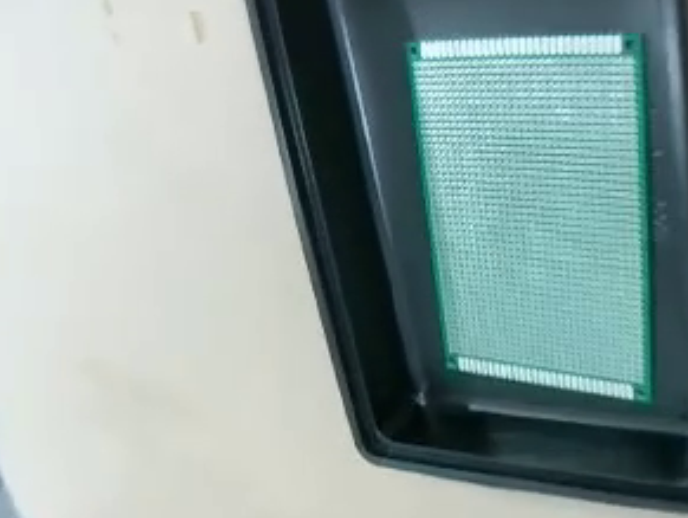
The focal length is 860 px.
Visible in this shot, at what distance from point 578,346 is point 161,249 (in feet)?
0.672

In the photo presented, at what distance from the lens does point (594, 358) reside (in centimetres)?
27.0

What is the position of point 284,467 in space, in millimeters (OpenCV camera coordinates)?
(-30, 97, 398)

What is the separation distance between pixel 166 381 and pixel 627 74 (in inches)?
11.40

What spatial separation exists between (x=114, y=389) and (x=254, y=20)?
270mm

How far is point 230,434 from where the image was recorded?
416 mm

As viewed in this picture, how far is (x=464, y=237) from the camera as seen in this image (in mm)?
285

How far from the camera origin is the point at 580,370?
275 mm

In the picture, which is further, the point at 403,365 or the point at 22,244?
the point at 22,244

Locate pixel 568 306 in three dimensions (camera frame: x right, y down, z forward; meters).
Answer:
(0.072, 0.015, 0.270)

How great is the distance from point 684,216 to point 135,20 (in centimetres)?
24.5

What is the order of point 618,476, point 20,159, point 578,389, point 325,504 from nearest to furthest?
point 618,476 < point 578,389 < point 325,504 < point 20,159

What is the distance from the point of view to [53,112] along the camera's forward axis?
16.22 inches

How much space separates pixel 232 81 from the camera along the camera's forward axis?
1.077ft

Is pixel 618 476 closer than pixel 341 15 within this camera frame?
Yes

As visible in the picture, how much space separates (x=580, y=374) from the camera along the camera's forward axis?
27.6 cm

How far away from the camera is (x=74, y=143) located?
40.8 centimetres

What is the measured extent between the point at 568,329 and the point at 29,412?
416 mm

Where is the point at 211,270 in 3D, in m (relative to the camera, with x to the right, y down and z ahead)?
(-0.059, 0.005, 0.376)

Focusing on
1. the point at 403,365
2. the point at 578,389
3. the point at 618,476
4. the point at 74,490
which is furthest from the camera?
the point at 74,490

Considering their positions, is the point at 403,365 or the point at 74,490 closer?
the point at 403,365

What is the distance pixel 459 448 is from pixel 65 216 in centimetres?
25.4

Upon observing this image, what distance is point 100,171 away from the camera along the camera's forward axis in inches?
15.87
